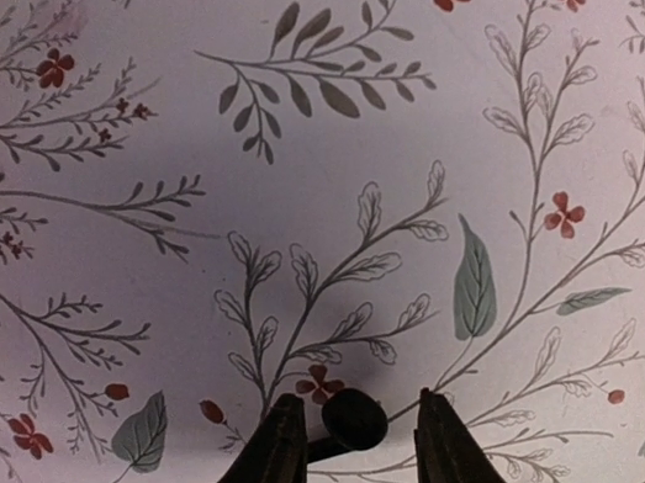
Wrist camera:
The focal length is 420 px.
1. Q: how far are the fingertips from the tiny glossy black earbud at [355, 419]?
0.013 meters
